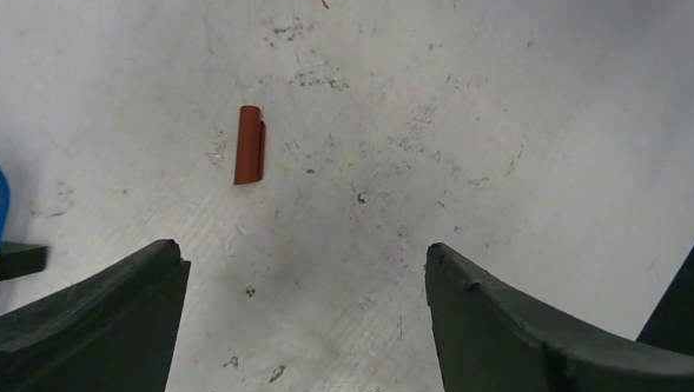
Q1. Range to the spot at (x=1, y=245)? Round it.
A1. 24 centimeters

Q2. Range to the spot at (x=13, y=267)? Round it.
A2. 23 centimeters

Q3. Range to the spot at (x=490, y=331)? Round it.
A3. 9 centimeters

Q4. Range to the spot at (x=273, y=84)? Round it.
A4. 28 centimeters

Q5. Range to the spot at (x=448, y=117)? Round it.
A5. 29 centimeters

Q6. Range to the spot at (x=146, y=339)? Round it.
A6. 12 centimeters

